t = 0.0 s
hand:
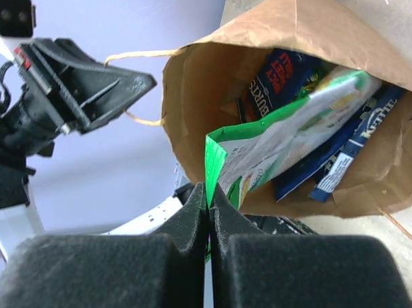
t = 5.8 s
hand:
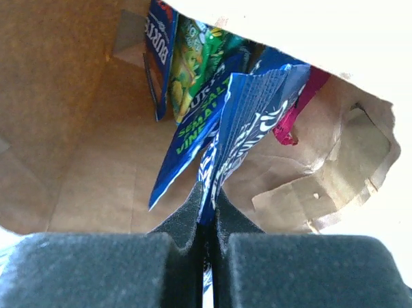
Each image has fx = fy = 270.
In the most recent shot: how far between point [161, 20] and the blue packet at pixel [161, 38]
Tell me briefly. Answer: Straight line: 2.1 cm.
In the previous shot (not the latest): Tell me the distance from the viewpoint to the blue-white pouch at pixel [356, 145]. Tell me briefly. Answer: Estimated at 30.0 cm.
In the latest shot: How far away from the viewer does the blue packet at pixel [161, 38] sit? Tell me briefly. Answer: I'd estimate 33.5 cm.
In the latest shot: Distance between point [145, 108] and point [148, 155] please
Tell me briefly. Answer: Roughly 8.3 cm in a straight line.
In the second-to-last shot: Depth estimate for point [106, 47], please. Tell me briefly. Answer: Roughly 63.6 cm.
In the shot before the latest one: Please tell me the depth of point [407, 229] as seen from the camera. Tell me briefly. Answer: Point [407, 229] sits about 35.5 cm away.
